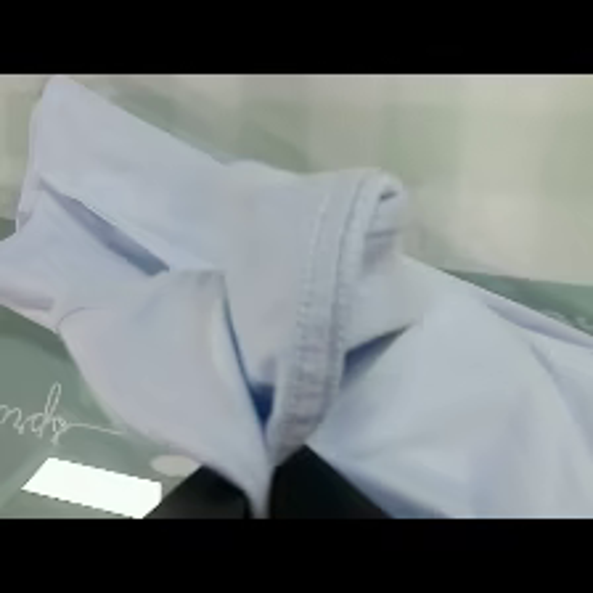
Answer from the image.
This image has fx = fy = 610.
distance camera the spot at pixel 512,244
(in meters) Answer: Estimated at 0.305 m.
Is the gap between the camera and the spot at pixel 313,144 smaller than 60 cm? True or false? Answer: True.
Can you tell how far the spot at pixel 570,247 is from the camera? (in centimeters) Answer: I'd say 29.7 cm.
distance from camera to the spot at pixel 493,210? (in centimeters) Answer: Approximately 30.5 cm.
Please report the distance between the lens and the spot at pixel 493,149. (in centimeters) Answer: Looks like 30.1 cm.
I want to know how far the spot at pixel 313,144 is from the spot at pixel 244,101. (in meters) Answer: Roughly 0.046 m in a straight line.
